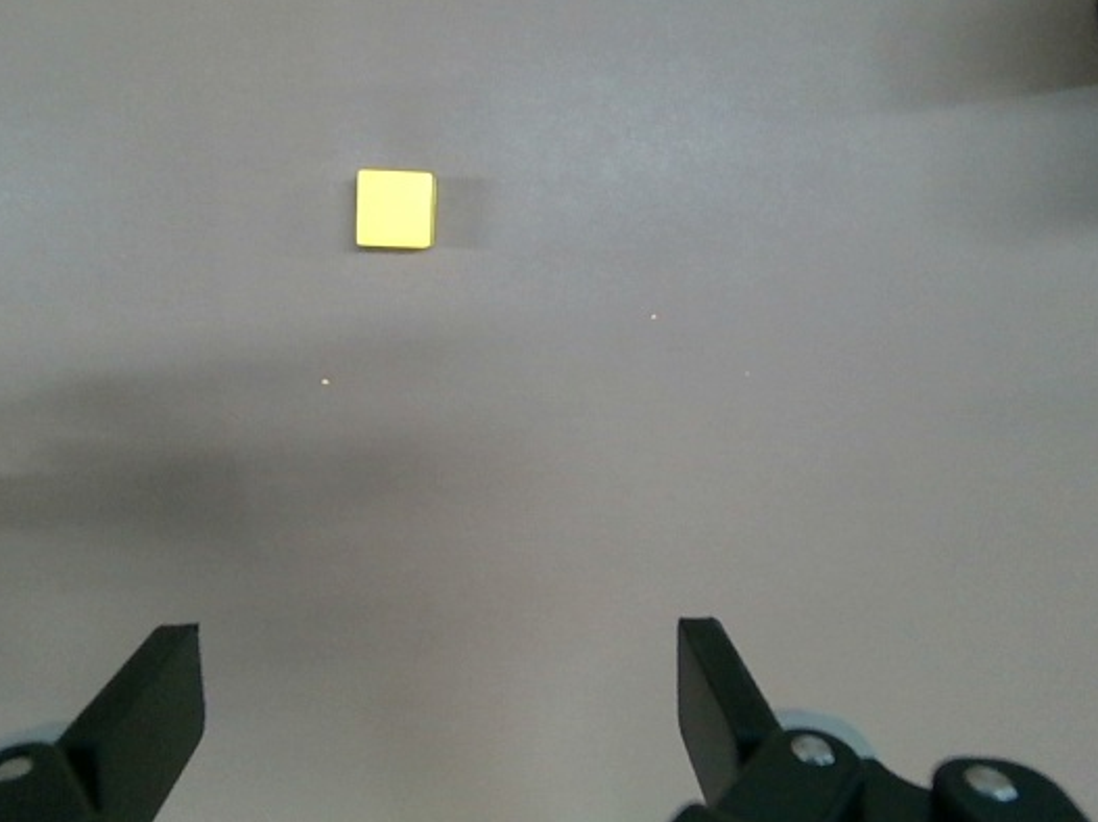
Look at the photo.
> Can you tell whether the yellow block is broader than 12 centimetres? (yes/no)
no
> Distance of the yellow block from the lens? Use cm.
52.6 centimetres
